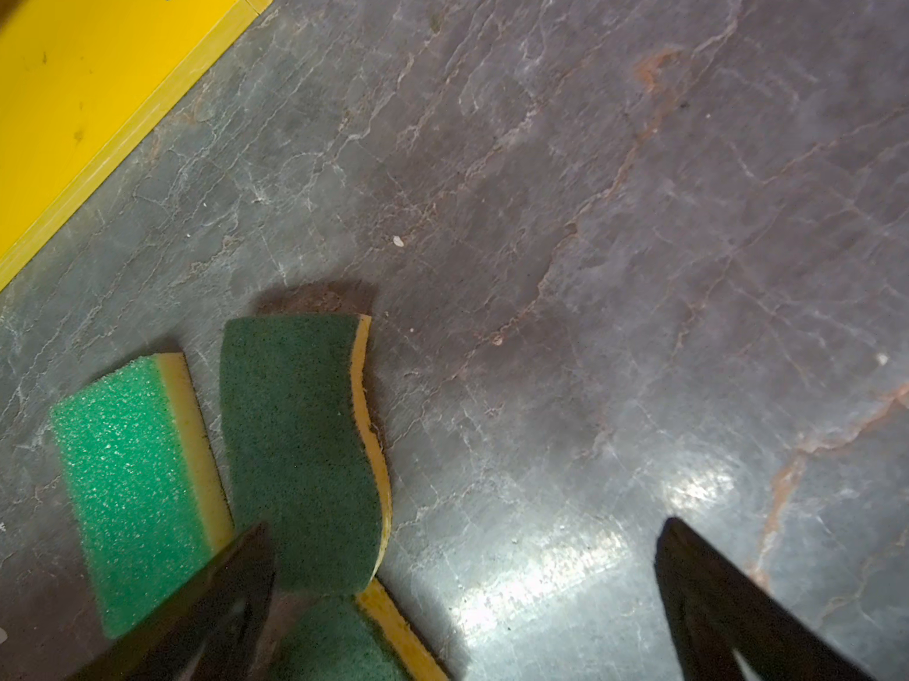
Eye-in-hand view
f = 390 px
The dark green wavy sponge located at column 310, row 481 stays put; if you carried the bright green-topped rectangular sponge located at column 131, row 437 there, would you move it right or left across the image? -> right
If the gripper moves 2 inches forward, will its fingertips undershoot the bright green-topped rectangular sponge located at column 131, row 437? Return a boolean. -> True
